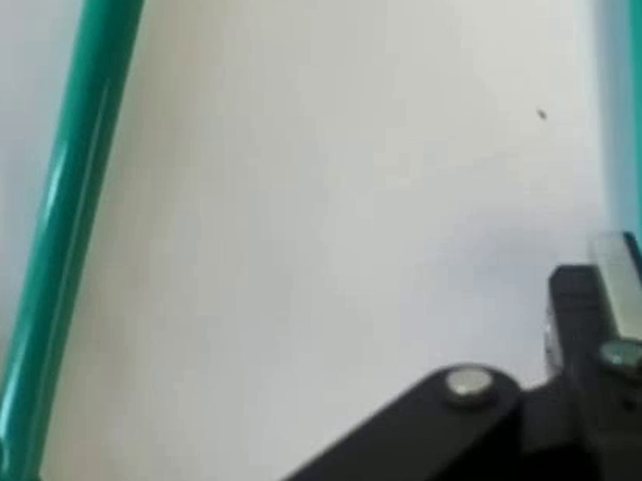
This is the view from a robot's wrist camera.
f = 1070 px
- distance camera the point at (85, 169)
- Roughly 18.1 cm
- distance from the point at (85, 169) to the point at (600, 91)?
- Roughly 8.5 cm
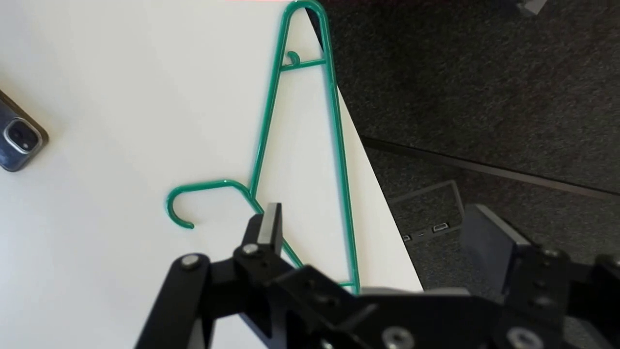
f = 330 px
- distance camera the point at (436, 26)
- Roughly 101.9 cm
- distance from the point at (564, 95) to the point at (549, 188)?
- Roughly 33.6 cm
